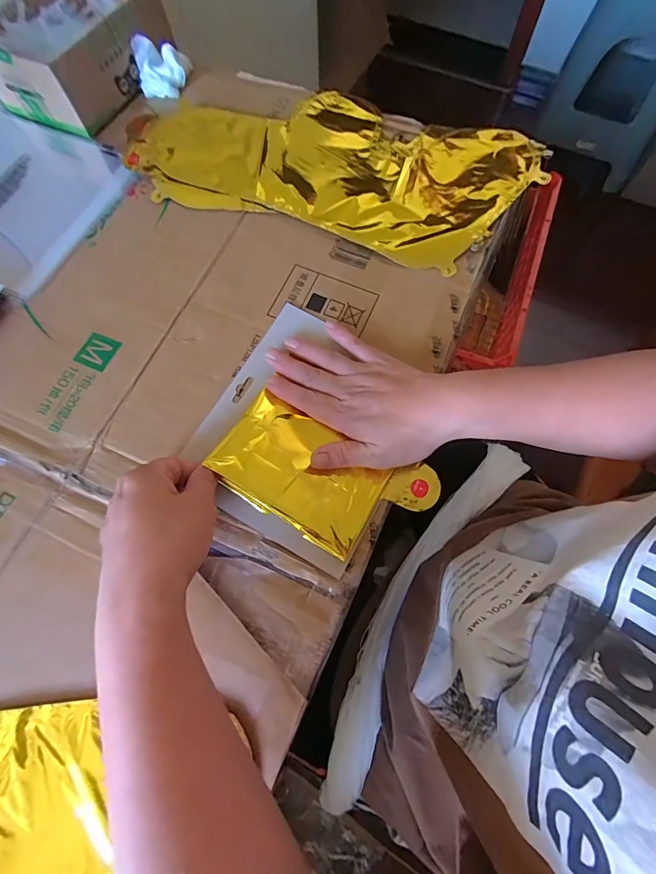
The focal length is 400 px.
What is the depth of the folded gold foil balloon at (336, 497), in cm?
32.9
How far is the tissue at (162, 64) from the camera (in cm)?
47.4
